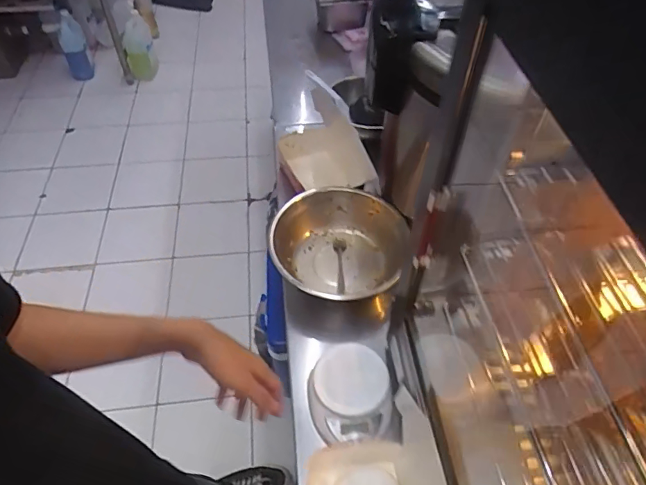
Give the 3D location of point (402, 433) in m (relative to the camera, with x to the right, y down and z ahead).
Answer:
(0.104, 0.249, 0.612)

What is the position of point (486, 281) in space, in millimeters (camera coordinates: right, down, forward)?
(184, 43, 522)

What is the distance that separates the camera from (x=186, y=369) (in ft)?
4.974

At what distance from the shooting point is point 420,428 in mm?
606

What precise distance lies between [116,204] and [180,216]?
30.8 cm

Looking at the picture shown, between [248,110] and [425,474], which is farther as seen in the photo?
[248,110]

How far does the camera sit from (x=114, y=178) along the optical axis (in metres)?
2.411

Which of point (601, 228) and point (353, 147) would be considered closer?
point (601, 228)

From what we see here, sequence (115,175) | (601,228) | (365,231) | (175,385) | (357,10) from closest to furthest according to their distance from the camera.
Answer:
(601,228) < (365,231) < (357,10) < (175,385) < (115,175)

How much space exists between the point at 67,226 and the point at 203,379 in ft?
3.867

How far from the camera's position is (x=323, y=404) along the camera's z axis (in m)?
0.662

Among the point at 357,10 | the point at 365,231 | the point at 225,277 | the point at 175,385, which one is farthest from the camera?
the point at 225,277

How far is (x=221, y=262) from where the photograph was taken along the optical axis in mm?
2000

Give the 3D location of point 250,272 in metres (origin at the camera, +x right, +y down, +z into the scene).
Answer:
(-0.300, 0.126, 1.968)

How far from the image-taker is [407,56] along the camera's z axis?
0.662m

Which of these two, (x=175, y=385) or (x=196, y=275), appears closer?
(x=175, y=385)

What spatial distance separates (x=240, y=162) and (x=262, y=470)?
149.4 cm

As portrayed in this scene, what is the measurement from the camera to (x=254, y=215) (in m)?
2.135

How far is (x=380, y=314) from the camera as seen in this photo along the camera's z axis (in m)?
0.874

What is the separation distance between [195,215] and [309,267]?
4.733 feet

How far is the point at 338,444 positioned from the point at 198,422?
977 mm

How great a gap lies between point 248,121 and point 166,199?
773 millimetres

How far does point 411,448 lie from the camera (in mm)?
606
